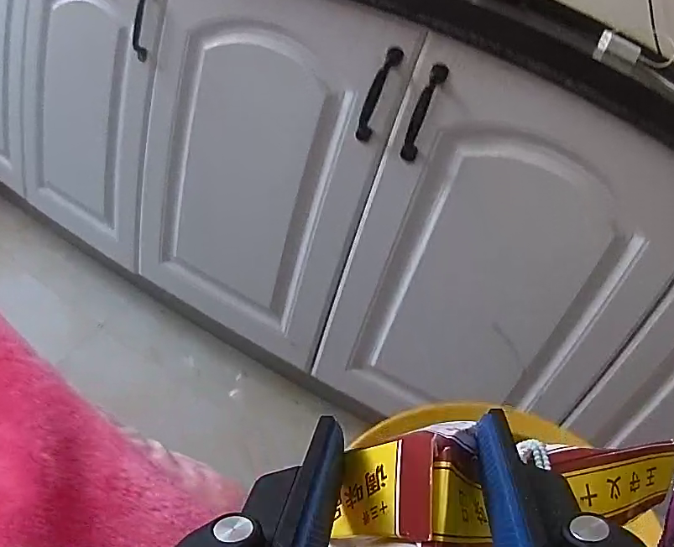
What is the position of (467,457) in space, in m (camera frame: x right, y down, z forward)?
(0.027, 0.039, 0.103)

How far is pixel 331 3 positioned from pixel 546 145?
305 mm

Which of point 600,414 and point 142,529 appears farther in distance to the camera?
point 600,414

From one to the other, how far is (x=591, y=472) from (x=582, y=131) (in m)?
0.479

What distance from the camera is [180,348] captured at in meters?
0.981

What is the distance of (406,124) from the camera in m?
0.598

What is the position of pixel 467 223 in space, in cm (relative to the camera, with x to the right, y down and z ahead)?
(16.1, -6.3, 62.4)

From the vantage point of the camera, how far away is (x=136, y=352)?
0.949 meters

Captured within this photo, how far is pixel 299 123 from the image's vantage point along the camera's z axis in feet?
2.178

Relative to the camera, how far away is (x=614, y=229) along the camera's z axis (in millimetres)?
538

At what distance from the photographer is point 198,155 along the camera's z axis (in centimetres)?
76.6

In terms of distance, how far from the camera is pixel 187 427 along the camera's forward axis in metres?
0.863

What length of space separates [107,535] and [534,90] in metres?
0.548

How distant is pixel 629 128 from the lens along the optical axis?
1.568ft

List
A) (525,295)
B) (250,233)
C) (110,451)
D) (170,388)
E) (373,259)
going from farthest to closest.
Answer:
(170,388)
(250,233)
(373,259)
(525,295)
(110,451)

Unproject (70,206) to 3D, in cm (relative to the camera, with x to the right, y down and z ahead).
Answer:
(-56.5, -14.7, 98.6)

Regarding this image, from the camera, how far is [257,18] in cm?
61.6

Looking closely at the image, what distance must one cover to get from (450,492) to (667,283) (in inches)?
22.65

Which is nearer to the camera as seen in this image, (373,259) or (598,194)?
(598,194)

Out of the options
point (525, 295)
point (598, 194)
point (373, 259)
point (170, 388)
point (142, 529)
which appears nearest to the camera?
point (142, 529)

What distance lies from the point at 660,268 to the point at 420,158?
321 millimetres

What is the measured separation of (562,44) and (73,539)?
0.561 metres

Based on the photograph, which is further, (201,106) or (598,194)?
(201,106)
